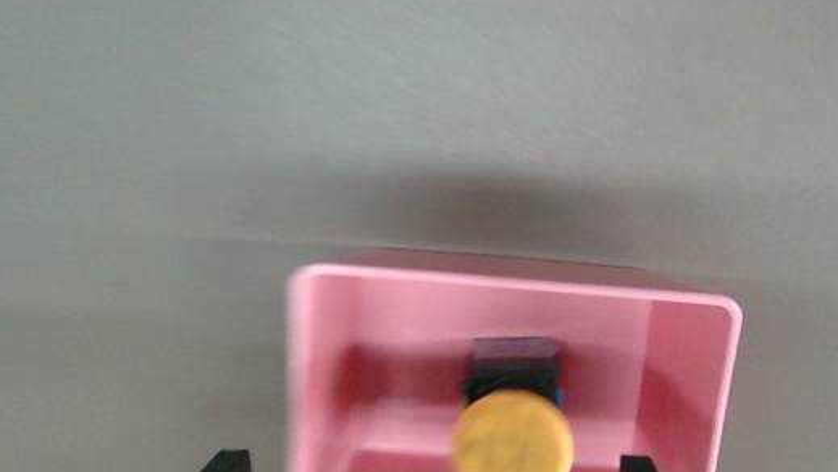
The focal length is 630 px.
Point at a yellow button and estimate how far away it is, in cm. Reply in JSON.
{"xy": [512, 438], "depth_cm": 19.8}
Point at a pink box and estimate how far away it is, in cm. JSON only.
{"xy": [383, 322], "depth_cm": 26.9}
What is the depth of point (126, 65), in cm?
25.0
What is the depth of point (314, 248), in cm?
26.5
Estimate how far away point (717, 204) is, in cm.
26.5
